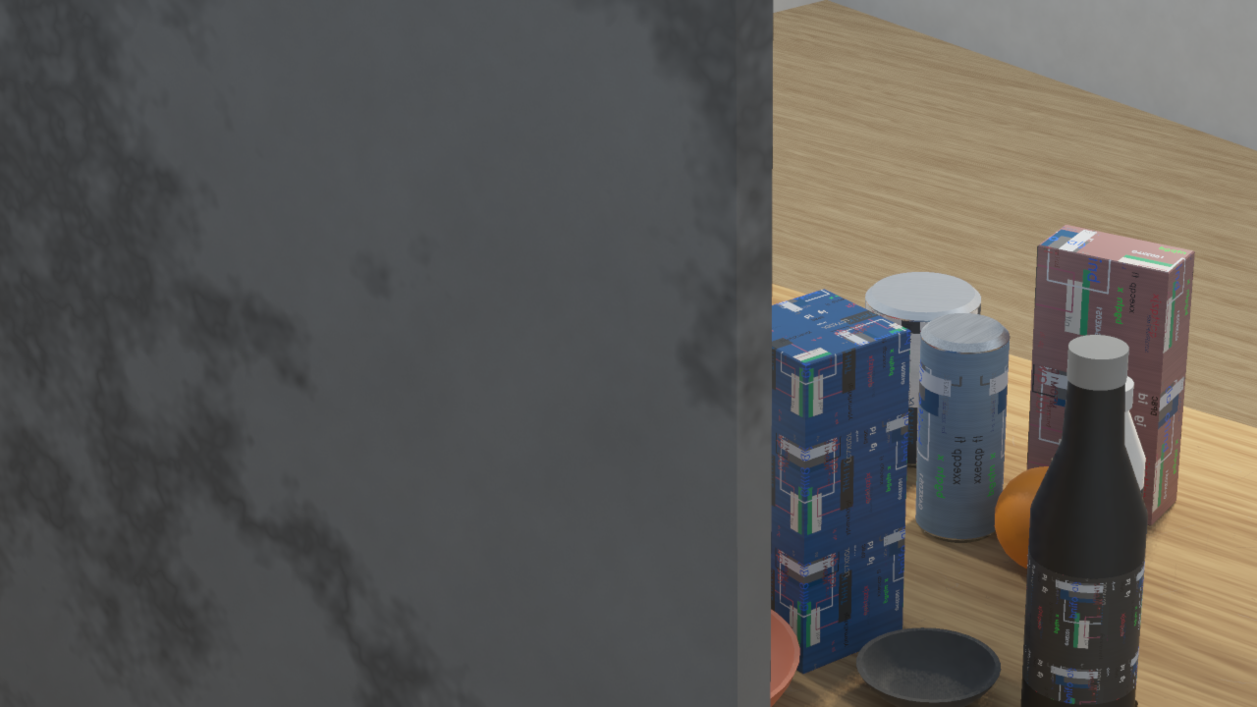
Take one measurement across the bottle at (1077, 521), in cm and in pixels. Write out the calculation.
Physical size ≈ 5.8 cm
Opposite edges: (1030, 519), (1146, 525)
Size in pixels = √((1146 - 1030)² + (525 - 519)²) = 116 px
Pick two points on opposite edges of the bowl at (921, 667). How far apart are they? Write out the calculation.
Physical size ≈ 7.8 cm
Opposite edges: (857, 667), (1000, 667)
Size in pixels = 1000 - 857 = 143 px
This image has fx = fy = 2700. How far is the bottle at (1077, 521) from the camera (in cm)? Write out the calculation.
Distance = focal length × physical size / size in pixels = 2700 × 5.8 / 116 = 135.0 cm
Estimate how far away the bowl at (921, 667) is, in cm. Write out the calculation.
Distance = focal length × physical size / size in pixels = 2700 × 7.8 / 143 = 147.3 cm
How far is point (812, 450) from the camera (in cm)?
145.8
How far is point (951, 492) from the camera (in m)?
1.633
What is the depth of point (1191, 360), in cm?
369.8
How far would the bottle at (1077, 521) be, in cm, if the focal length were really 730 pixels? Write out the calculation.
Distance = focal length × physical size / size in pixels = 730 × 5.8 / 116 = 36.5 cm
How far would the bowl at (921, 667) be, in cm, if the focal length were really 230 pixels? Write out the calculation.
Distance = focal length × physical size / size in pixels = 230 × 7.8 / 143 = 12.5 cm
